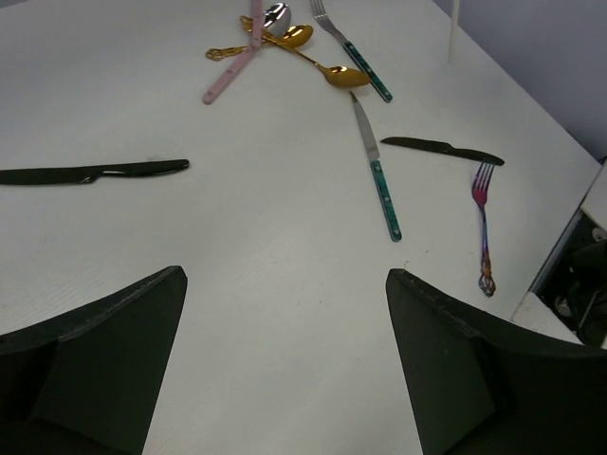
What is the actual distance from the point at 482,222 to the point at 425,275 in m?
0.14

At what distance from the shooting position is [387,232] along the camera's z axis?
0.47 meters

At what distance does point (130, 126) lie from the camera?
1.379 ft

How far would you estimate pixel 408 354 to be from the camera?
0.12 meters

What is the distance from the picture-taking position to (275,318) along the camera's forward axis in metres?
0.39

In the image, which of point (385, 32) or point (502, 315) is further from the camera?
point (385, 32)

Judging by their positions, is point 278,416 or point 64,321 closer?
point 64,321

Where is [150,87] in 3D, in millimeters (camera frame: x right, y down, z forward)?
(-181, -177, 446)

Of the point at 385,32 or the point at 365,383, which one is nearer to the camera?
the point at 365,383

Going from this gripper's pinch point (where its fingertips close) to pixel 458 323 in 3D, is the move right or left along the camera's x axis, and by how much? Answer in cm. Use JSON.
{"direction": "right", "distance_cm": 4.3}

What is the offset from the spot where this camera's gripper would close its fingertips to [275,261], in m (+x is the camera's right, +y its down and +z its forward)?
(-0.022, 0.014, 0.265)

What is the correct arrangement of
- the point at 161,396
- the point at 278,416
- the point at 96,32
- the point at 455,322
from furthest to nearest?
the point at 96,32
the point at 278,416
the point at 161,396
the point at 455,322

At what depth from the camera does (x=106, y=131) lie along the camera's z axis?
1.345 feet

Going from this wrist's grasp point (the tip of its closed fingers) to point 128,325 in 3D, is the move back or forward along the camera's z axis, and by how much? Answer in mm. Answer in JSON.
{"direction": "back", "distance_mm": 48}

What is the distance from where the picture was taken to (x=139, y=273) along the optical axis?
36.8cm

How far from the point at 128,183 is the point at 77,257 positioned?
9.3cm

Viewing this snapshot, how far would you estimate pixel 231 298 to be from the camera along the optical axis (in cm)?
38.6

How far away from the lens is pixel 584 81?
64.2 cm

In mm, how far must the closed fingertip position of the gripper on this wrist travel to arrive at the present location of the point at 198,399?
255

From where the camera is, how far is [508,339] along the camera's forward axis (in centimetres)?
7.5

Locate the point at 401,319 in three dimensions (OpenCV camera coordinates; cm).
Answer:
(3.6, 3.1, 13.3)

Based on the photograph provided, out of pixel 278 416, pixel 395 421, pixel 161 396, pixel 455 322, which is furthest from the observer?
pixel 395 421

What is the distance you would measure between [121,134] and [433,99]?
463 mm

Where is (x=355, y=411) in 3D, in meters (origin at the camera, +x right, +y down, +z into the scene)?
(0.057, 0.185, 0.382)

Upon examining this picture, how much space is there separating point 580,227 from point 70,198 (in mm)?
705

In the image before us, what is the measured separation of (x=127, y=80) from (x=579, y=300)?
67.1 centimetres

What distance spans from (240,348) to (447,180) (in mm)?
373
